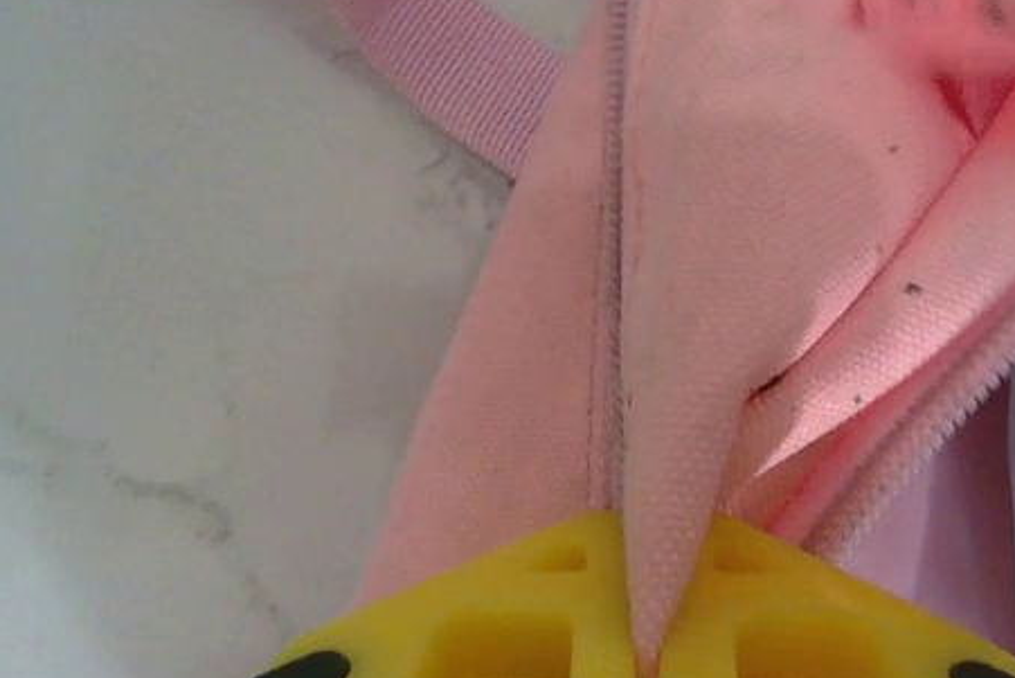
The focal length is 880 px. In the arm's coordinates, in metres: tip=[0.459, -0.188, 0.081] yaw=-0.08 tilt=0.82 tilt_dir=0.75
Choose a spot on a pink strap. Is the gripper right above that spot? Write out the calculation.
Pink strap: at (478, 77)
Spot straight below the gripper: (513, 514)
Offset right in the image ≈ 0.007 m (measured in the arm's xy plane; from this camera angle, the point appears left of the landing spot)
Offset up in the image ≈ 0.070 m
Image right, in the arm's axes = (cos(yaw), sin(yaw)) = (cos(-0.08), sin(-0.08)) = (0.997, -0.080)
Image up, in the arm's axes = (-sin(yaw), cos(yaw)) = (0.080, 0.997)
Move = offset right * image right + offset up * image up = 0.007 * (0.997, -0.080) + 0.070 * (0.080, 0.997) = (0.013, 0.069) m
Target = tip + move = (0.459, -0.188) + (0.013, 0.069) = (0.472, -0.119) m
Distance to move = sqrt(0.013^2 + 0.069^2) = 0.070 m
Lined up (within 0.02 m)? 0.070 >= 0.02, so no
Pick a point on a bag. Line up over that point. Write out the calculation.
Bag: at (903, 66)
Spot straight below the gripper: (513, 514)
Offset right in the image ≈ 0.038 m
Offset up in the image ≈ 0.061 m
Image right, in the arm's axes = (cos(yaw), sin(yaw)) = (cos(-0.08), sin(-0.08)) = (0.997, -0.080)
Image up, in the arm's axes = (-sin(yaw), cos(yaw)) = (0.080, 0.997)
Move = offset right * image right + offset up * image up = 0.038 * (0.997, -0.080) + 0.061 * (0.080, 0.997) = (0.043, 0.058) m
Target = tip + move = (0.459, -0.188) + (0.043, 0.058) = (0.502, -0.130) m
Distance to move = sqrt(0.043^2 + 0.058^2) = 0.072 m
Already lined up (within 0.02 m)? 0.072 >= 0.02, so no
